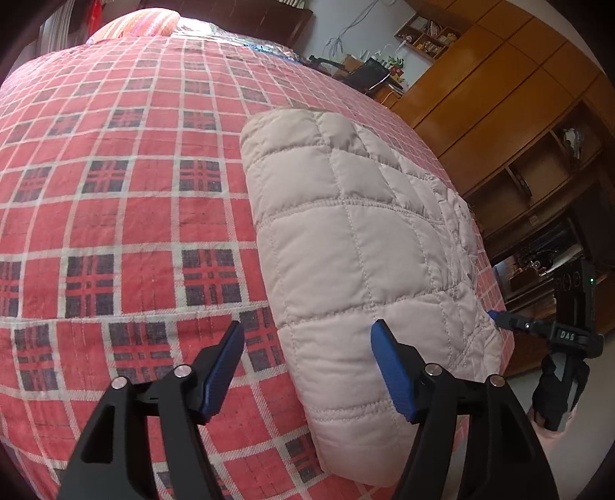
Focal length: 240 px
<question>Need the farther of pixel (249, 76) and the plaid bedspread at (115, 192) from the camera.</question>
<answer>pixel (249, 76)</answer>
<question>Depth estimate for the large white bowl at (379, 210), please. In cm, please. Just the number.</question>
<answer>No large white bowl in view</answer>
